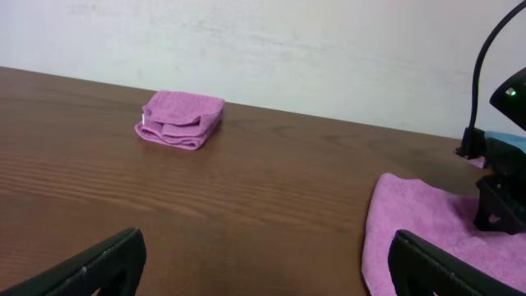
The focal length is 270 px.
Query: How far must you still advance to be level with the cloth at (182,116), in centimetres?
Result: 34.8 cm
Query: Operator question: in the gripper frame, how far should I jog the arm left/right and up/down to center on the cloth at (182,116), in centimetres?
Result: 13.7 cm to the left, 7.4 cm down
